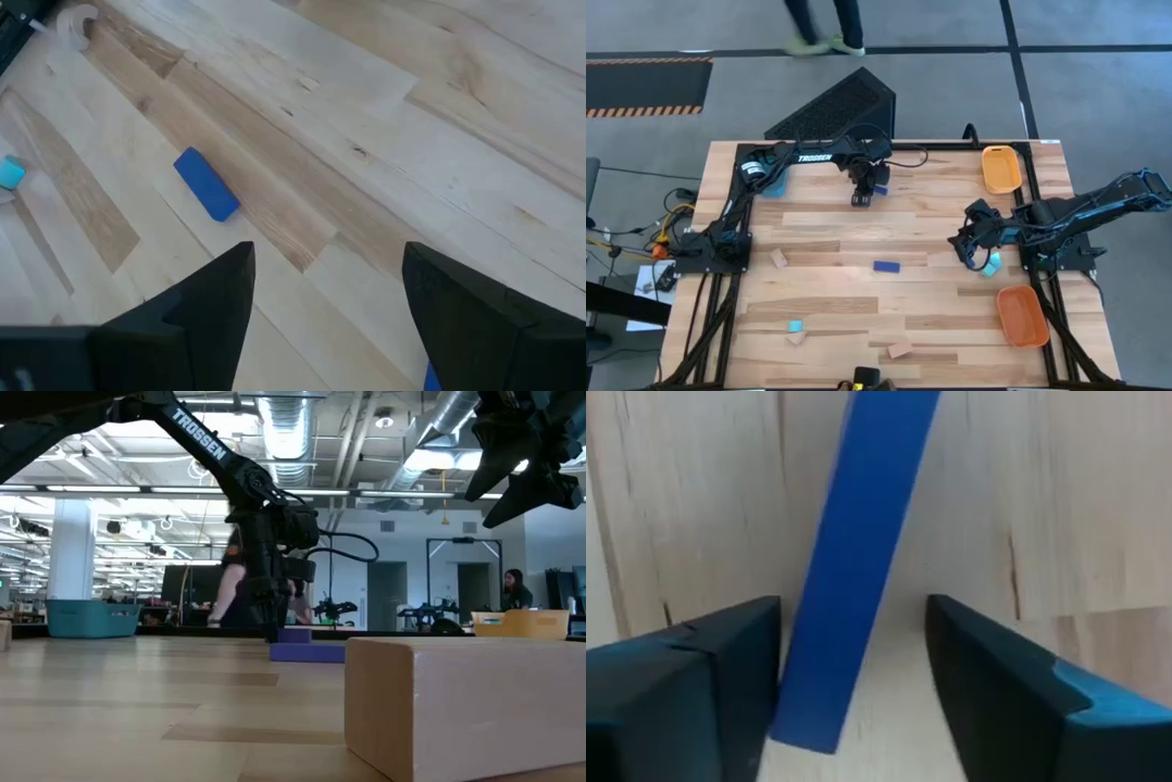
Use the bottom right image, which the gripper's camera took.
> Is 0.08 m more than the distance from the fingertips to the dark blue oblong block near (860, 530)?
Yes.
